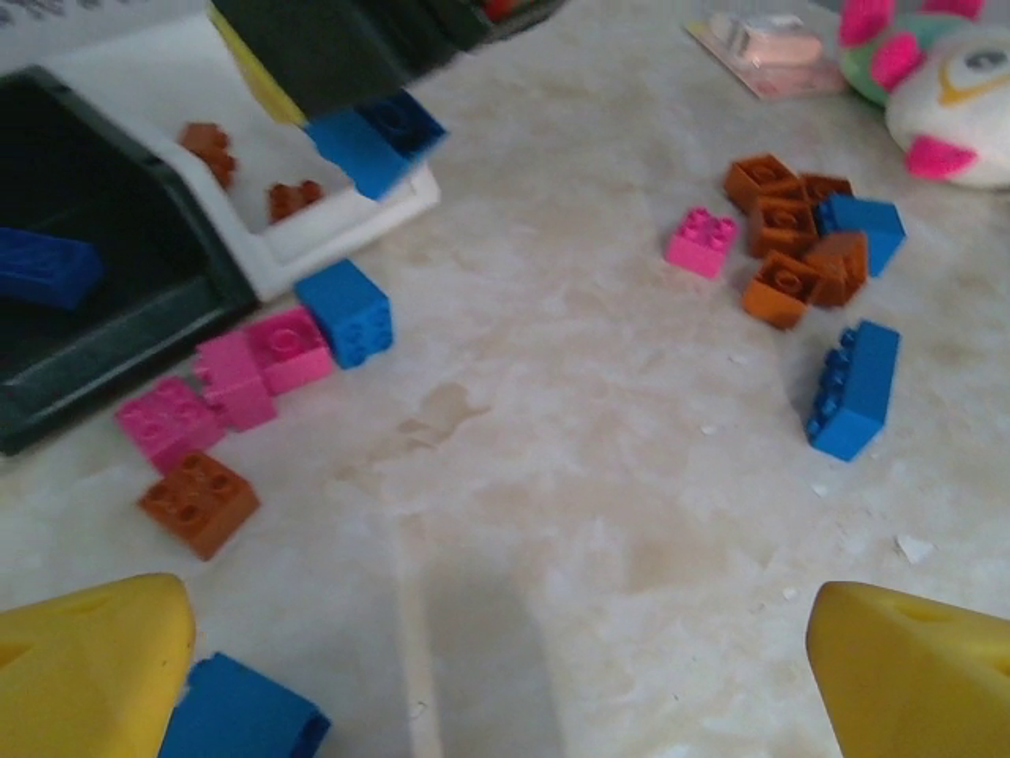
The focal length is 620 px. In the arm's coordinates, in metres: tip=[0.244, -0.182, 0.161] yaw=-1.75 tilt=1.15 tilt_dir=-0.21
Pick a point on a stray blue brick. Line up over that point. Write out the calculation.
Stray blue brick: at (237, 719)
Where the gripper would land: below the picture
Error right in the picture: about -0.071 m
Error up in the picture: about 0.006 m
Picture right, in the arm's axes = (cos(yaw), sin(yaw)) = (cos(-1.75), sin(-1.75)) = (-0.178, -0.984)
Picture up, in the arm's axes = (-sin(yaw), cos(yaw)) = (0.984, -0.178)
Move = error right * picture right + error up * picture up = -0.071 * (-0.178, -0.984) + 0.006 * (0.984, -0.178) = (0.019, 0.069) m
Goal = tip + move = (0.244, -0.182) + (0.019, 0.069) = (0.263, -0.113) m
Distance to move = sqrt(0.019^2 + 0.069^2) = 0.072 m
Lined up already (within 0.02 m)? 0.072 >= 0.02, so no
